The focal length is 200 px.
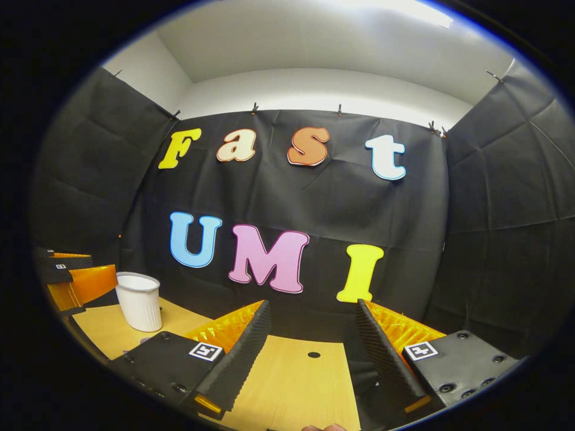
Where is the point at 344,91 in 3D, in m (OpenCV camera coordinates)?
(0.388, -1.065, 1.109)

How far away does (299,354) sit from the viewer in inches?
24.89

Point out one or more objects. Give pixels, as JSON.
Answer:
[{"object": "bin", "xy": [139, 301]}]

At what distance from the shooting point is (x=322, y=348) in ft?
2.250

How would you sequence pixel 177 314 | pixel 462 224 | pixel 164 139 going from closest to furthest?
pixel 462 224 → pixel 177 314 → pixel 164 139

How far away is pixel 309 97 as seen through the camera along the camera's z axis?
1141mm

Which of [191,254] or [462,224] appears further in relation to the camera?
[191,254]

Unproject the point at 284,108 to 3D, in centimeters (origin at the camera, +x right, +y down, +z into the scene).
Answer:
(-4.2, -82.9, 113.1)

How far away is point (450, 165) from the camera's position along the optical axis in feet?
2.374

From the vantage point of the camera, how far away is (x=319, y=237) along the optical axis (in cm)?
81.8

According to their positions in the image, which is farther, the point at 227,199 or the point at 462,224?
the point at 227,199

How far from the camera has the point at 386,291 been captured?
70.1 cm

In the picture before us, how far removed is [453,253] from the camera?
0.571 m

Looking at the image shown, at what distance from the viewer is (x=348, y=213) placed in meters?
0.810

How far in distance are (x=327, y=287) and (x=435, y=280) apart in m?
0.505

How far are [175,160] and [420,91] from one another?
201.8 centimetres

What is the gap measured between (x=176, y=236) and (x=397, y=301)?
1.200 metres

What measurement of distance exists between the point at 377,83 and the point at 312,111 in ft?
2.484
